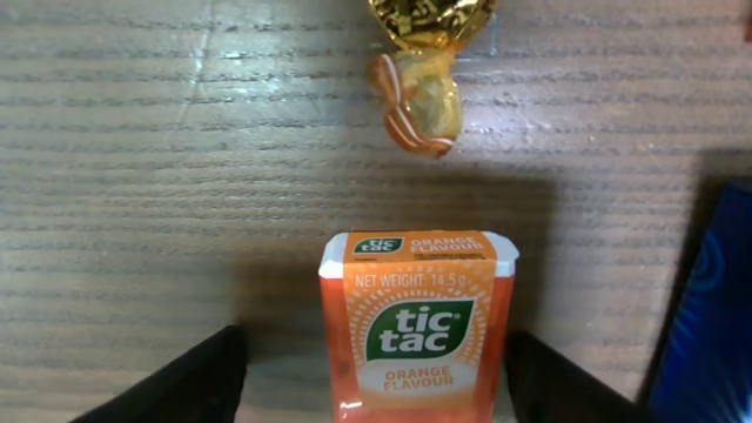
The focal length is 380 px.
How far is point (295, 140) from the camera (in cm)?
7.9
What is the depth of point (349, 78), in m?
0.07
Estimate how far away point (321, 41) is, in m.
0.07
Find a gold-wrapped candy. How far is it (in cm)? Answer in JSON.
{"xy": [431, 27], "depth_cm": 6.5}
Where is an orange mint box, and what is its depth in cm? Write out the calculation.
Location: (416, 286)
Edge pixels: (326, 327), (505, 327)
Size in pixels = 505 − 326 = 179 px
True size ≈ 3.7 cm
Depth = focal length × true size ÷ size in pixels = 380 × 3.7 ÷ 179 = 7.9 cm
